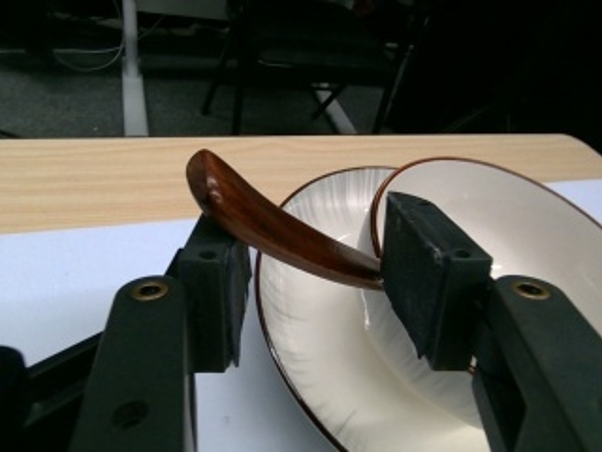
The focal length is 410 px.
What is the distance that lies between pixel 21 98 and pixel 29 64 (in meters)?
0.209

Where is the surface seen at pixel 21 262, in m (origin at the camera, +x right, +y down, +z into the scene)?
(-0.127, 0.017, 0.182)

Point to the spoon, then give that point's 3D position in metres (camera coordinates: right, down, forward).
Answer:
(269, 223), at (-0.006, -0.001, 0.078)

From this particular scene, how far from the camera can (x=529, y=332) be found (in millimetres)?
62

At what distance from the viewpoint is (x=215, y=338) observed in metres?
0.078

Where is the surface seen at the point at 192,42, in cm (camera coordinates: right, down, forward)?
(-47.0, -79.7, 175.7)

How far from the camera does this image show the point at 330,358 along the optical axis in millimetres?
175

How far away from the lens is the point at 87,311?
0.569 feet

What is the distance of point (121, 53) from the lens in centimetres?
155.1

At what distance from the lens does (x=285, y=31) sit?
1.000 metres

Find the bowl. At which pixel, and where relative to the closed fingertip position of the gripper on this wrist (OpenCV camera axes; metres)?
[542, 245], offset (0.102, 0.007, 0.074)

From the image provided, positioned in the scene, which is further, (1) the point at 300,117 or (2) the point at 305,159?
(1) the point at 300,117

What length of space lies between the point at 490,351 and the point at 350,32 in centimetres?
116.6

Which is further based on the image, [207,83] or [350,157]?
[207,83]

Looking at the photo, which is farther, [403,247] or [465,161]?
[465,161]

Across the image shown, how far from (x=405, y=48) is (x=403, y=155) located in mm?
831

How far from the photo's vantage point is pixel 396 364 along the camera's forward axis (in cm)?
14.0

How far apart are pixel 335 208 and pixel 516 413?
0.544 feet

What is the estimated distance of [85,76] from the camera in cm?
140.3
